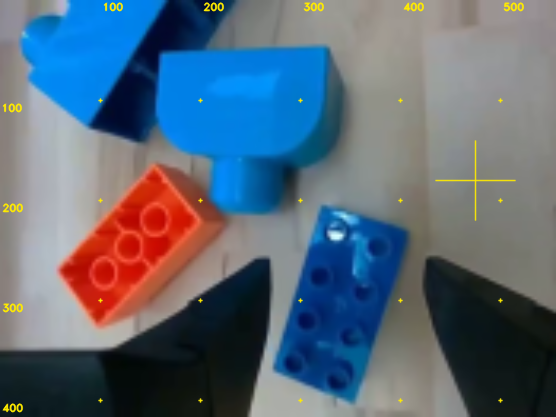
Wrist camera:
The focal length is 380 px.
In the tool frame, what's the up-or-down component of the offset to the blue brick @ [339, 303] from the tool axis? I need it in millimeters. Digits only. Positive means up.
-20
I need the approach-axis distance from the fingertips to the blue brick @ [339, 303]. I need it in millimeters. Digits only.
16
